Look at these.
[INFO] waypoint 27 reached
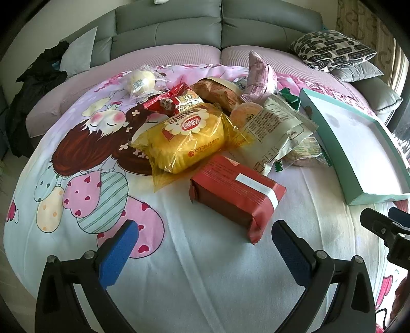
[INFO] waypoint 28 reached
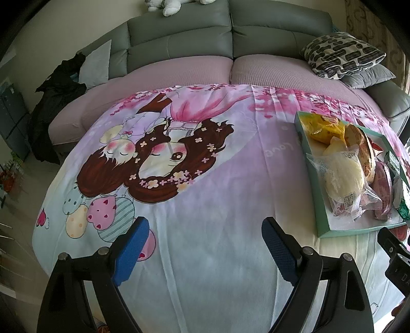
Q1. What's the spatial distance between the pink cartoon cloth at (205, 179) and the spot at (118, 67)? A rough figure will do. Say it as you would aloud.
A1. Forty-nine inches

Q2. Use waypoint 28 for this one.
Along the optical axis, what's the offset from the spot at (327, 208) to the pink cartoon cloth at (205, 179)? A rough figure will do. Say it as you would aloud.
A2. Three inches

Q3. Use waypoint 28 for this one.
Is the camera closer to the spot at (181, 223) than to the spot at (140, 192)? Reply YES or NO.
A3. YES

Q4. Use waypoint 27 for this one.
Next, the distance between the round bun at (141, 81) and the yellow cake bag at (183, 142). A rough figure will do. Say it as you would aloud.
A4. Seven inches

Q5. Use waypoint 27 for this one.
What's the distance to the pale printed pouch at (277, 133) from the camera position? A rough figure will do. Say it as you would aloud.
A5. Five inches

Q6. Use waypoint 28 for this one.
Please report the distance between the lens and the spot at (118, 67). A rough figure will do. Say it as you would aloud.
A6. Thirty-four inches

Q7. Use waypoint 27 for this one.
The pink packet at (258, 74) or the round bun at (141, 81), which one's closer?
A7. The pink packet

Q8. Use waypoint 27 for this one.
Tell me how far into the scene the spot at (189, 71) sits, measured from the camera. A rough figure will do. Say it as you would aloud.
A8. Twelve inches

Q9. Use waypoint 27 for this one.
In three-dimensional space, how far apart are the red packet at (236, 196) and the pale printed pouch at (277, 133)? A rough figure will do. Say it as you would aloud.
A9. Three inches

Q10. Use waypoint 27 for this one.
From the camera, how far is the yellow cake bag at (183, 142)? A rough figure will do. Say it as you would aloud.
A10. Five inches

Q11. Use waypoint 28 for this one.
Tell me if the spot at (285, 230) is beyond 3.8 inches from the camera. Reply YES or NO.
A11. YES

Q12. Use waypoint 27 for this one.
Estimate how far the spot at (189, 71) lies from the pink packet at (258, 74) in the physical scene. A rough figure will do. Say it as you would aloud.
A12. Eight inches

